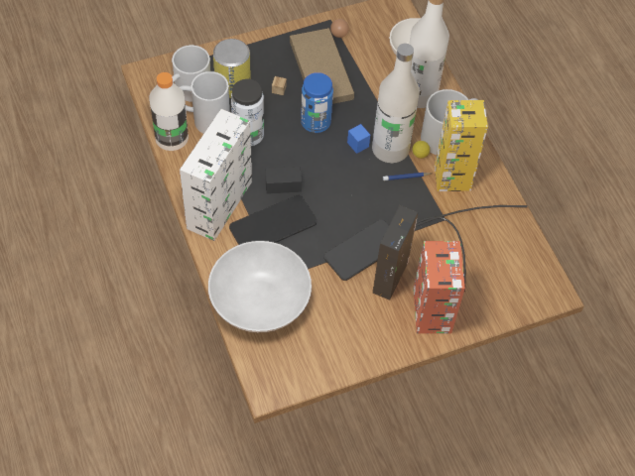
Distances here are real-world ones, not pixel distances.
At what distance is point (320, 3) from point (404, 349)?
171.3 centimetres

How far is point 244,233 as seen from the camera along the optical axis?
2.178 meters

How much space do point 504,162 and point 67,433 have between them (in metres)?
1.408

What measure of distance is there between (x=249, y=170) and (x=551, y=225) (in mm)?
1190

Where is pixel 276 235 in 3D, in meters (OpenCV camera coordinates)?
(-0.079, -0.005, 2.178)

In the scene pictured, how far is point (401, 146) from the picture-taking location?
7.364 ft

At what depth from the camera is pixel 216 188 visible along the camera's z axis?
2059mm

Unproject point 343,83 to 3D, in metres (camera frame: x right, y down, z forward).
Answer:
(0.055, -0.322, 2.364)

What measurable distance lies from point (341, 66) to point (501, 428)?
1005mm

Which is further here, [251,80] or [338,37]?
[338,37]

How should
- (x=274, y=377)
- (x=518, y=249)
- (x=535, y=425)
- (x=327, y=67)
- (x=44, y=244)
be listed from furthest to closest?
(x=44, y=244) → (x=535, y=425) → (x=327, y=67) → (x=518, y=249) → (x=274, y=377)

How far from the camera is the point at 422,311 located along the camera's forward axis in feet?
6.615

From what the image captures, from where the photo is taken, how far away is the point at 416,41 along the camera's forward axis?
2213mm

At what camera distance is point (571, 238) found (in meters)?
3.083

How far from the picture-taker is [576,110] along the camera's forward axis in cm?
331.6

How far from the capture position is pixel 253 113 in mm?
2203

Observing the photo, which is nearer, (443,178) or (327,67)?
(443,178)
